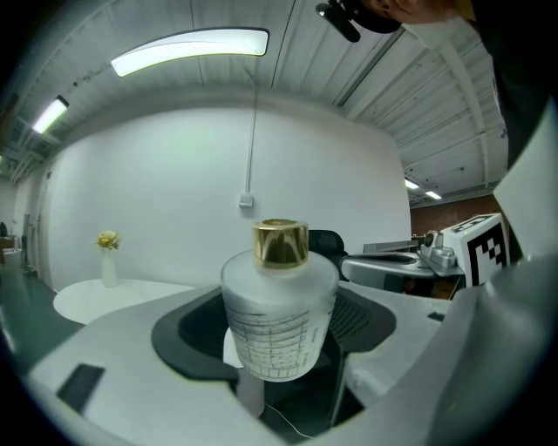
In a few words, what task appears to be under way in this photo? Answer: Handling a gold-capped container
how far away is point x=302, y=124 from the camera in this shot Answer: 86.1 centimetres
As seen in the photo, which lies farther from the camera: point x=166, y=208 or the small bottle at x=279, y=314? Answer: point x=166, y=208
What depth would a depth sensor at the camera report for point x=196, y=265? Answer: 62.0 centimetres
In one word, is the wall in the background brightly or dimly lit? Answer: Brightly
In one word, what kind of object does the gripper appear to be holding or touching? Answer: Bottle
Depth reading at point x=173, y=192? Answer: 61.9 centimetres
